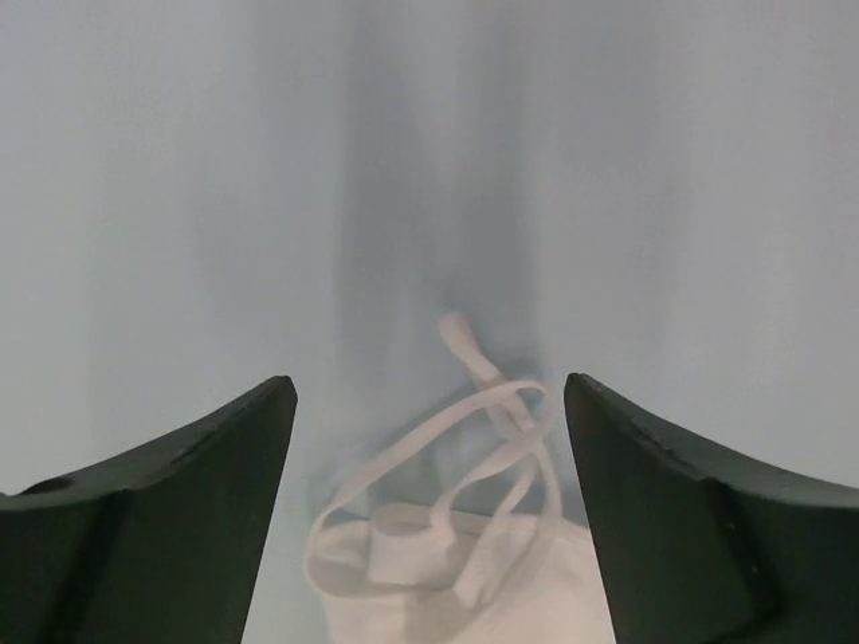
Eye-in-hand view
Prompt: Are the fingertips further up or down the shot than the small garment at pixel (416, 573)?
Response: up

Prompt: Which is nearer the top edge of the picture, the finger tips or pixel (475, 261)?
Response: pixel (475, 261)

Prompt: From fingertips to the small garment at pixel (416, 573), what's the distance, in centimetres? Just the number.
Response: 12.8

